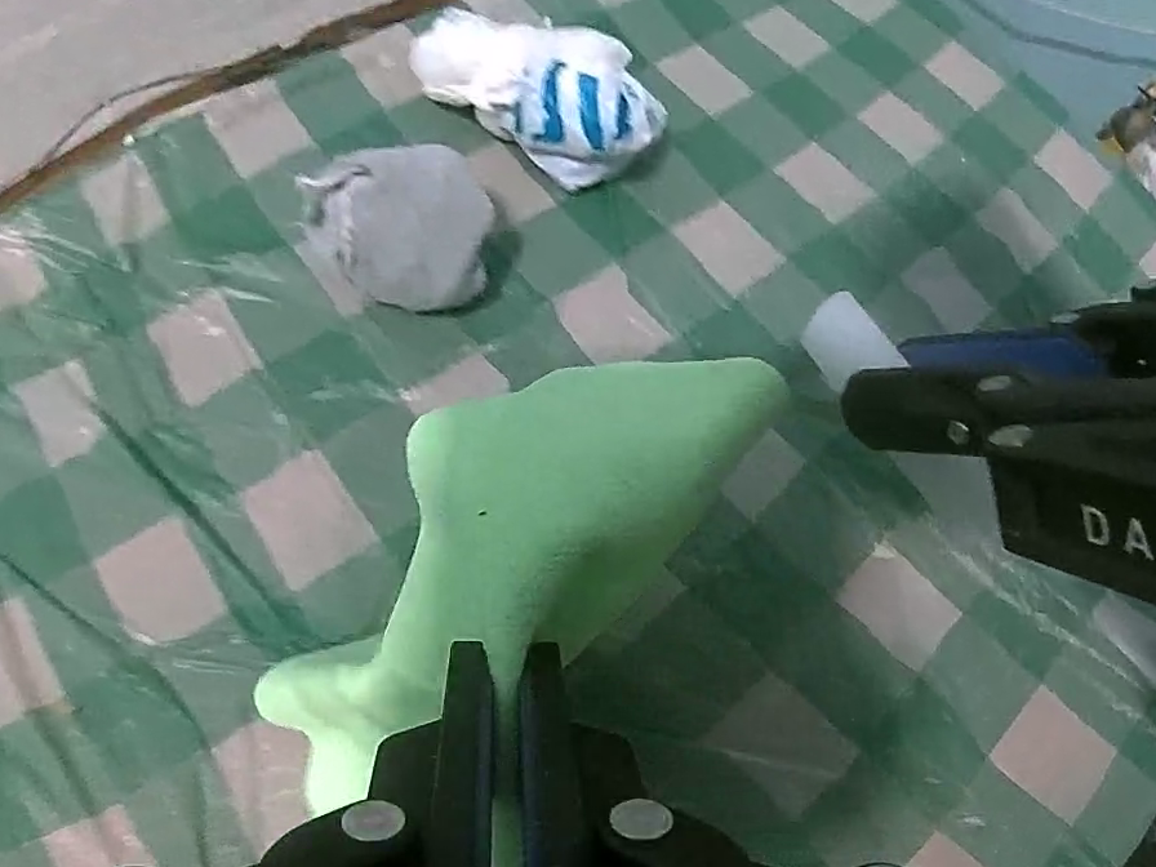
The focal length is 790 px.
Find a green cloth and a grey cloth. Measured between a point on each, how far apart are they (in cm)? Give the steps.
Green cloth: pixel (29, 518), depth ≈ 21.4 cm
Grey cloth: pixel (401, 221), depth ≈ 21.7 cm
Offset across the image ≈ 14.5 cm
Depth offset = 21.7 - 21.4 = 0.3 cm
Total distance = √(offset across the image² + depth offset²) = √(14.5² + 0.3²) = 14.5 cm
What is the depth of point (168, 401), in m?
0.236
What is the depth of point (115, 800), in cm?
18.2
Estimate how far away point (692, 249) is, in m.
0.273
